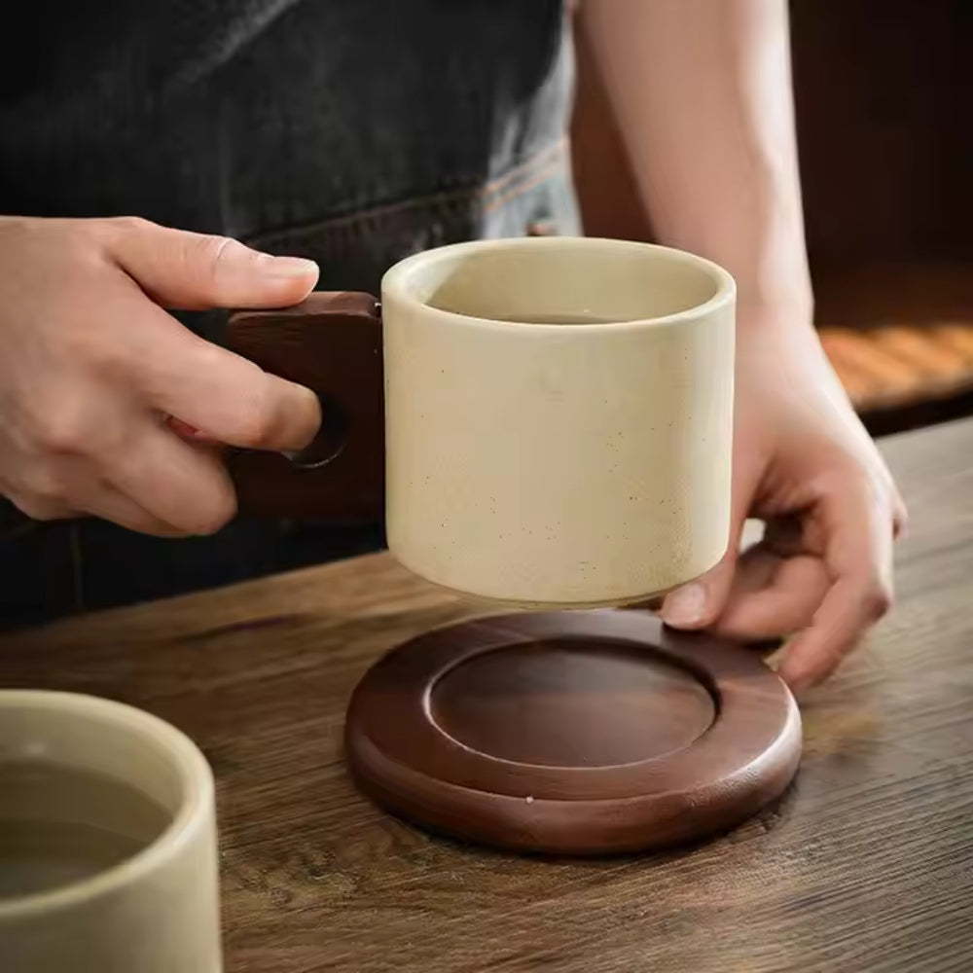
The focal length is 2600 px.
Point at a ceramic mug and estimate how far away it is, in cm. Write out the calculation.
Location: (522, 416)
Edges: (231, 342), (729, 440)
Span in pixels = sqrt((729 - 231)^2 + (440 - 342)^2) = 508 px
Physical span ≈ 12.2 cm
Distance = focal length * physical span / span in pixels = 2600 * 12.2 / 508 = 62.4 cm
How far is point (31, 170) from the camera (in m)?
0.809
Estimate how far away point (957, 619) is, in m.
0.751
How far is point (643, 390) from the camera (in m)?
0.609
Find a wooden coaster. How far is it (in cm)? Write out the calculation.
Location: (571, 734)
Edges: (345, 730), (797, 738)
Span in pixels = sqrt((797 - 345)^2 + (738 - 730)^2) = 452 px
Physical span ≈ 11.5 cm
Distance = focal length * physical span / span in pixels = 2600 * 11.5 / 452 = 66.2 cm
